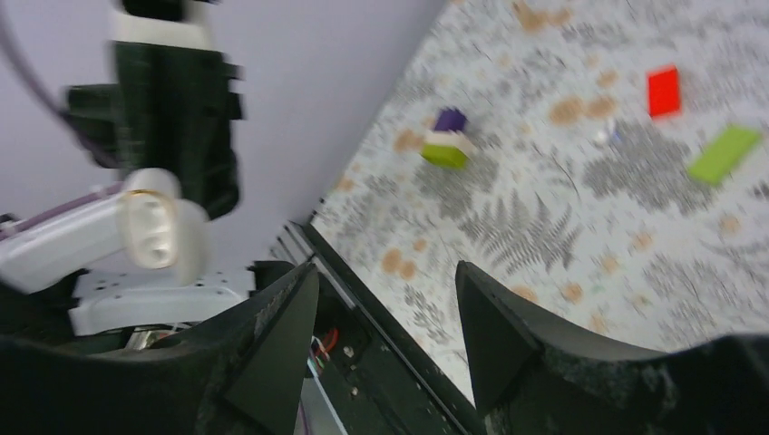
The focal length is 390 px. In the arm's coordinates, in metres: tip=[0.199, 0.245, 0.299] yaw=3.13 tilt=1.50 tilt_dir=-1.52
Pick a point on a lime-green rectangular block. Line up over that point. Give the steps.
Lime-green rectangular block: pixel (738, 140)
Spot straight below the gripper: (629, 385)
Gap right in the picture ≈ 0.146 m
Gap up in the picture ≈ 0.173 m
Picture right, in the arm's axes = (cos(yaw), sin(yaw)) = (cos(3.13), sin(3.13)) = (-1.000, 0.012)
Picture up, in the arm's axes = (-sin(yaw), cos(yaw)) = (-0.012, -1.000)
Move = gap right × picture right + gap up × picture up = 0.146 × (-1.000, 0.012) + 0.173 × (-0.012, -1.000) = (-0.148, -0.171) m
New position = tip + move = (0.199, 0.245) + (-0.148, -0.171) = (0.051, 0.074) m
Distance to move = √((-0.148)² + (-0.171)²) = 0.226 m
Lined up to begin with (within 0.02 m)? 0.226 ≥ 0.02, so no
